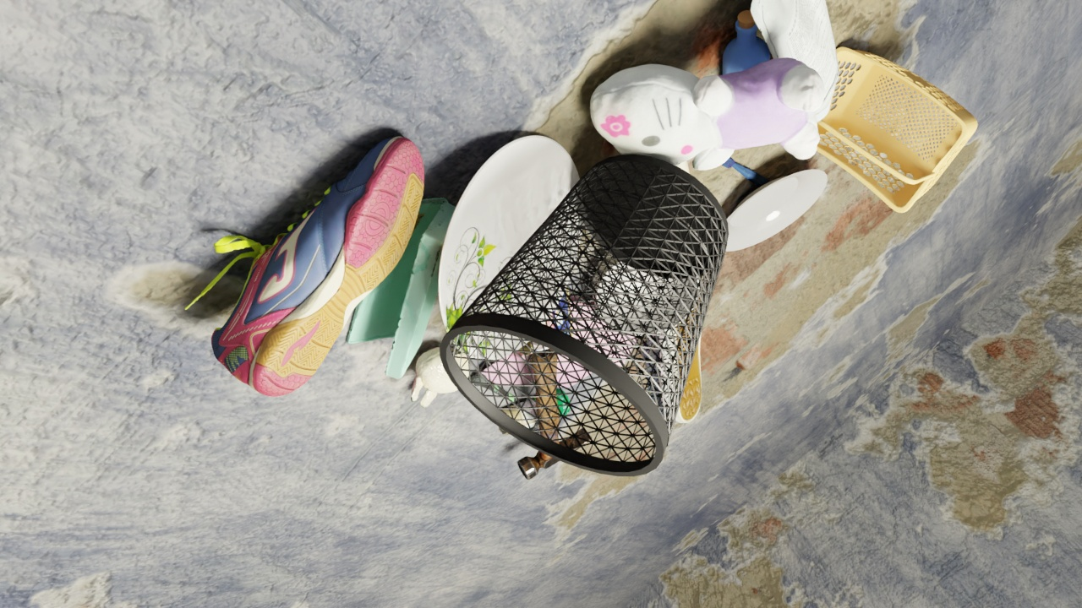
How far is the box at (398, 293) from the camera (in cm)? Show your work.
Endpoints: (440, 197), (361, 342)
Real span ≈ 16.3 cm
Span in the image = √((440 - 361)² + (342 - 197)²) = 165 px
Focal length ≈ 780 px
Depth = focal length · real span / span in the image = 780 · 16.3 / 165 = 77.1 cm
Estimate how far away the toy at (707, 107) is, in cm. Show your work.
Endpoints: (590, 116), (826, 106)
Real span ≈ 22.5 cm
Span in the image = √((826 - 590)² + (116 - 106)²) = 236 px
Depth = focal length · real span / span in the image = 780 · 22.5 / 236 = 74.4 cm
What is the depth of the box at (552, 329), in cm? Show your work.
Endpoints: (458, 322), (615, 304)
Real span ≈ 21.3 cm
Span in the image = √((615 - 458)² + (322 - 304)²) = 158 px
Depth = focal length · real span / span in the image = 780 · 21.3 / 158 = 105.2 cm
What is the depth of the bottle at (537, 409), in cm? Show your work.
Endpoints: (500, 409), (572, 409)
Real span ≈ 10.5 cm
Span in the image = 572 - 500 = 72 px
Depth = focal length · real span / span in the image = 780 · 10.5 / 72 = 113.8 cm
